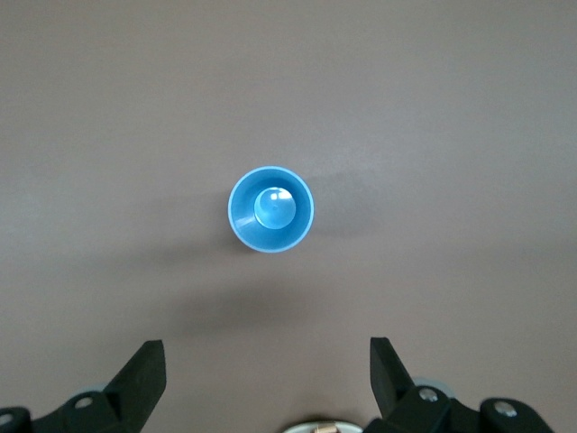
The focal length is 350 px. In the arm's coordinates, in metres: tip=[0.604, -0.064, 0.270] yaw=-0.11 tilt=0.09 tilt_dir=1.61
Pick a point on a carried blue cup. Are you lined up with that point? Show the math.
Carried blue cup: pixel (271, 205)
Where the gripper would land: (283, 260)
Gap right in the image ≈ -0.013 m
Gap up in the image ≈ 0.069 m
Image right, in the arm's axes = (cos(yaw), sin(yaw)) = (cos(-0.11), sin(-0.11)) = (0.994, -0.110)
Image up, in the arm's axes = (-sin(yaw), cos(yaw)) = (0.110, 0.994)
Move = gap right × image right + gap up × image up = -0.013 × (0.994, -0.110) + 0.069 × (0.110, 0.994) = (-0.005, 0.070) m
Target = tip + move = (0.604, -0.064) + (-0.005, 0.070) = (0.599, 0.006) m
Distance to move = √((-0.005)² + 0.070²) = 0.070 m
Lined up (within 0.02 m)? 0.070 ≥ 0.02, so no
